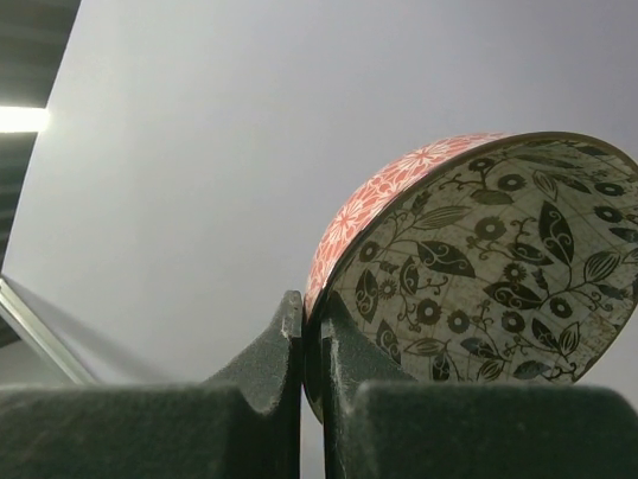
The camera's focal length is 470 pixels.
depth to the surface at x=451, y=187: 17cm
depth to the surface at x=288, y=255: 56cm
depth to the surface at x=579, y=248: 17cm
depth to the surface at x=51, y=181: 72cm
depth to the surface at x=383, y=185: 13cm
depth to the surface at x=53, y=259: 76cm
